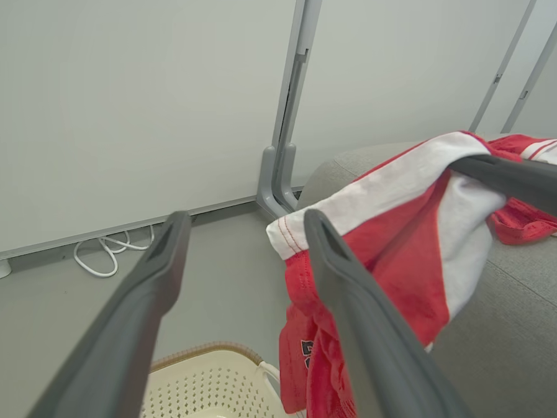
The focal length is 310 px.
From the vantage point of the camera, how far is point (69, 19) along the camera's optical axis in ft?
1.507

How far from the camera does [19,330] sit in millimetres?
543

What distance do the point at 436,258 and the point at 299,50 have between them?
73.3 cm

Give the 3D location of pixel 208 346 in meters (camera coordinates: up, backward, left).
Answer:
(-0.193, -0.425, 0.098)

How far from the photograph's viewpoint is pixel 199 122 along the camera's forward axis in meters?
0.702

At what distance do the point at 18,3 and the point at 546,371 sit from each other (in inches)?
33.97

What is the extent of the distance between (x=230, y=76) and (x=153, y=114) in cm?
19.9

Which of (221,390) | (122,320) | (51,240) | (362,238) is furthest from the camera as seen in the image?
(51,240)

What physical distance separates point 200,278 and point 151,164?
300mm

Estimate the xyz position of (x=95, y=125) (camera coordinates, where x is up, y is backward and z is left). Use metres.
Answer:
(0.167, -0.573, 0.366)

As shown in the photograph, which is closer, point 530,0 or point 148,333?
point 148,333

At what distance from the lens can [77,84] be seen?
515 mm

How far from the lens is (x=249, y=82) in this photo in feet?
2.368

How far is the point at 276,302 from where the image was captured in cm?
71.9

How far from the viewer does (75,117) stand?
54.2 cm

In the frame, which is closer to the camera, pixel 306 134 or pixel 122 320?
pixel 122 320

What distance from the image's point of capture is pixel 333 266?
77mm

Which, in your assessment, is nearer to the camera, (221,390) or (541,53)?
(221,390)

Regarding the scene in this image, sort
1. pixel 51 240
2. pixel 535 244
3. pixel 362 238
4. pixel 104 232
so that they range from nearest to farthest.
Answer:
pixel 362 238
pixel 535 244
pixel 51 240
pixel 104 232

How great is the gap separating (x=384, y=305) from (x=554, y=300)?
0.419 m

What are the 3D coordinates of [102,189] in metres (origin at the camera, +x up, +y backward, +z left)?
(0.043, -0.649, 0.395)

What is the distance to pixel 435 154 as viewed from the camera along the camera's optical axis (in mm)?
170

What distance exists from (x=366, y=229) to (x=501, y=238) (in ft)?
1.098
